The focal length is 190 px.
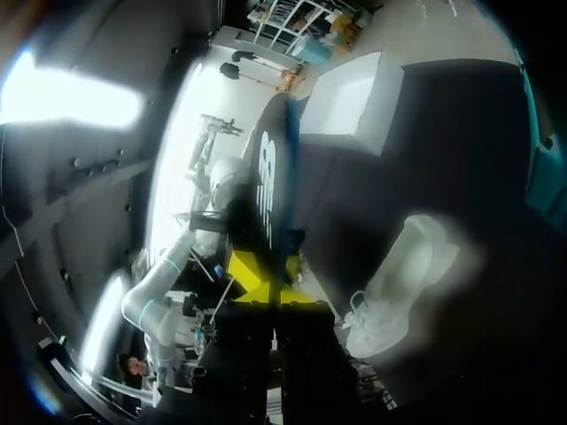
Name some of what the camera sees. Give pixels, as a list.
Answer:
- insole [267, 177]

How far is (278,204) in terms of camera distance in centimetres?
10.2

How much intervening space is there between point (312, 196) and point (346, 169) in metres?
0.18

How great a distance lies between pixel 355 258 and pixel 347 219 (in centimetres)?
11.1

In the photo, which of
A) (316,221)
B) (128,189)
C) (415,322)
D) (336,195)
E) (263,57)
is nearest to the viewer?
(415,322)

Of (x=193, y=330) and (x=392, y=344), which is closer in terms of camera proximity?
(x=392, y=344)

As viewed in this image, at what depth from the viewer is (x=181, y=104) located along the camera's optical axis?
337.5cm

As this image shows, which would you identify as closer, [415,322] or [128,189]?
[415,322]

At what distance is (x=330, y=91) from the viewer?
496mm

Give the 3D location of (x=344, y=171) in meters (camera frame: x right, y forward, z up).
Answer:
(0.198, 0.524, 0.129)

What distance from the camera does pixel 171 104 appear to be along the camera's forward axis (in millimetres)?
3288

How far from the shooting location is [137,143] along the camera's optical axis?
303.2 cm

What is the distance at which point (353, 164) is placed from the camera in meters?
0.49

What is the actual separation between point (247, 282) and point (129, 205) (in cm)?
463.9

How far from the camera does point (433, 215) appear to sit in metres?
0.25

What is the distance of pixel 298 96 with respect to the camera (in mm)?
3555

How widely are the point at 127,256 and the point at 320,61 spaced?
19.425 ft

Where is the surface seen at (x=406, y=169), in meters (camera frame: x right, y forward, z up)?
(0.273, 0.321, 0.096)
